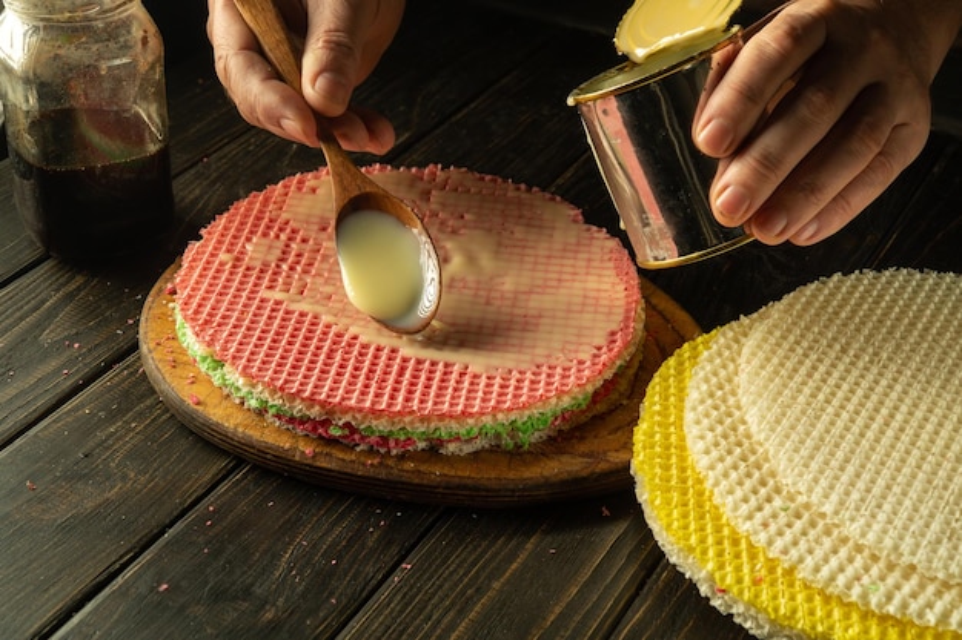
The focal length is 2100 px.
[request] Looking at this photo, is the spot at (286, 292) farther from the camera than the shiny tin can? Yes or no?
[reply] yes
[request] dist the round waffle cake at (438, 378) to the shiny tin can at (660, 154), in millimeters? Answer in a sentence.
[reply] The distance is about 159 mm.
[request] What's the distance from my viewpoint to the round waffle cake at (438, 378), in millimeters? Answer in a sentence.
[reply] I'd say 930 mm.
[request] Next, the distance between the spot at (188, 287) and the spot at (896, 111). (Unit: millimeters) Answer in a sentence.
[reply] It's about 336 mm.
